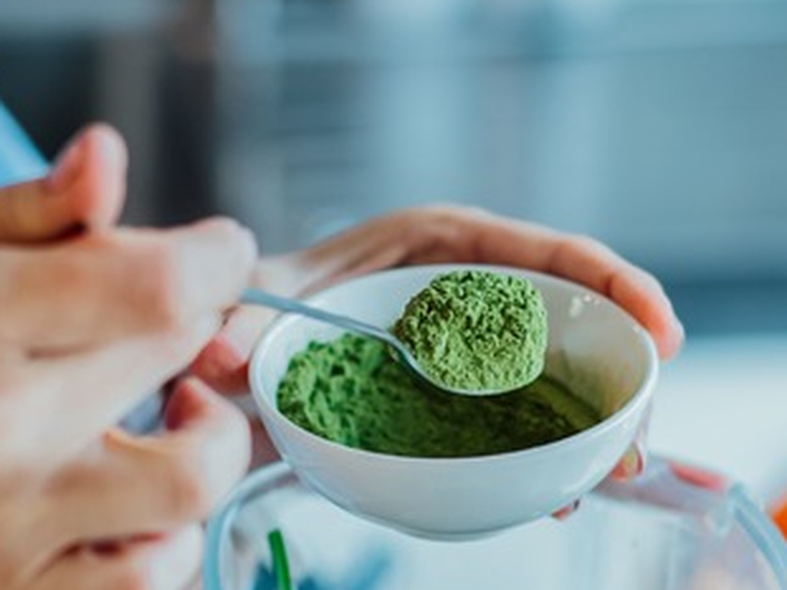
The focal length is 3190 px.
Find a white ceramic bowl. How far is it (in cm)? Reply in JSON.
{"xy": [479, 479], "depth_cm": 84.3}
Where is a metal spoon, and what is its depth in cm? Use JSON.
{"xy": [360, 330], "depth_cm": 87.6}
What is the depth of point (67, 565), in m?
0.910
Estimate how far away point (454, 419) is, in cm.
88.3
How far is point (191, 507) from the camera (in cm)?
88.5
